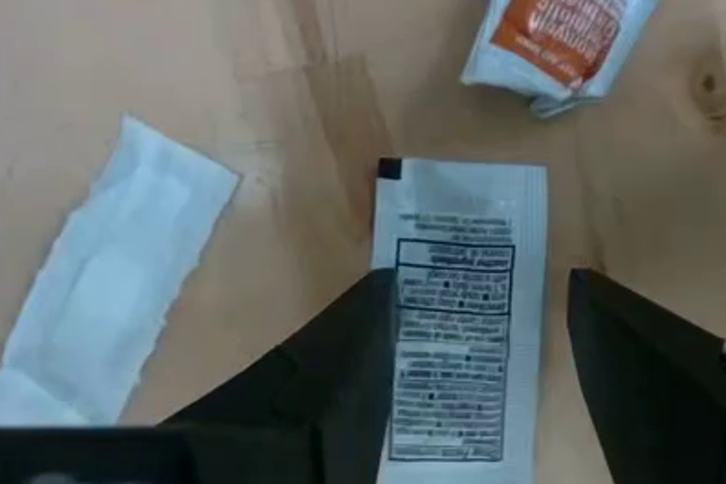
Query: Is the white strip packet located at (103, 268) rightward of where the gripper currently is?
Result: No.
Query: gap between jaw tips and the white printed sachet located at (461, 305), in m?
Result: 0.007
